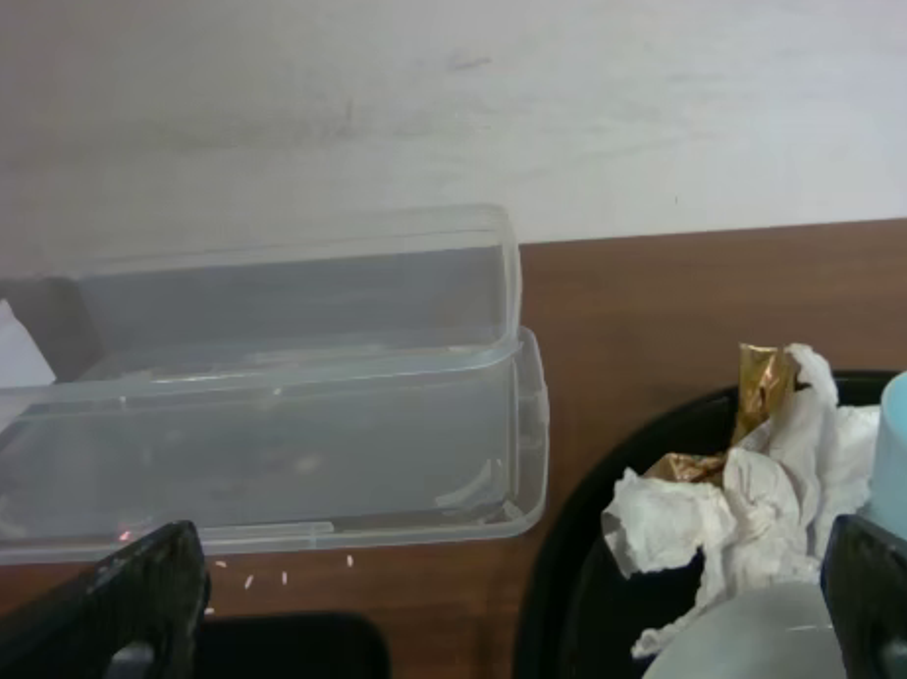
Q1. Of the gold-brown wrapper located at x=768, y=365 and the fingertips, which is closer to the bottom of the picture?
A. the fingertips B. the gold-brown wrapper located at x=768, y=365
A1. A.

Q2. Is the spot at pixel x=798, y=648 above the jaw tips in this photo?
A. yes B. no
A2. B.

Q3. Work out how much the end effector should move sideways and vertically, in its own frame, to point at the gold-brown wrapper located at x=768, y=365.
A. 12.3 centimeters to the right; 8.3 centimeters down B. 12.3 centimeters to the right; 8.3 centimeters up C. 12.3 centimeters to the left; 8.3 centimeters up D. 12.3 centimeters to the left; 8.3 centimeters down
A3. A.

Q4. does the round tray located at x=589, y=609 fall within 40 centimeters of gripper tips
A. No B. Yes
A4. B.

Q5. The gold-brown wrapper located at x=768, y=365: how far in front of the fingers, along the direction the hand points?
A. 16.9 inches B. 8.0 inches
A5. B.

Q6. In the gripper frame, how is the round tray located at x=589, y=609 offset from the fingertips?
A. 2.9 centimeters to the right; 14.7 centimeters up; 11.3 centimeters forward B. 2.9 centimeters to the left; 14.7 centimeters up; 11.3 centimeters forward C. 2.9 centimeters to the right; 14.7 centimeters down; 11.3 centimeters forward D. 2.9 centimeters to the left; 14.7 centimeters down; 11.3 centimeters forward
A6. C.

